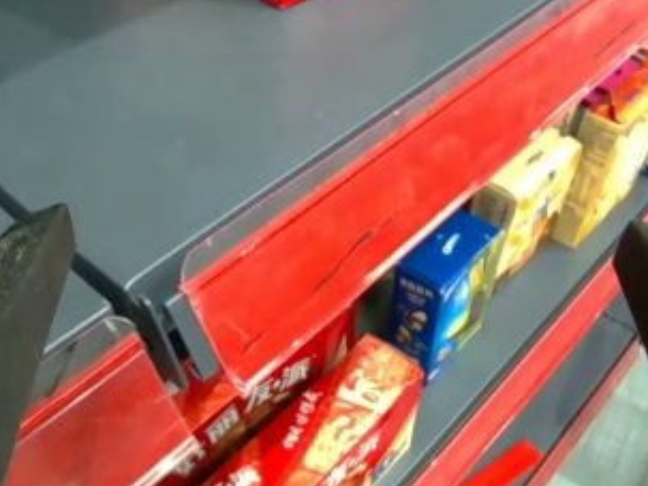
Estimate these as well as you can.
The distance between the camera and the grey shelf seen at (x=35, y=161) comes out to 8.6 inches.
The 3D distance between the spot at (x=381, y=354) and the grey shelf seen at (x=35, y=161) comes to 14.5 inches.
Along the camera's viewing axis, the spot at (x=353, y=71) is 10.1 inches out.
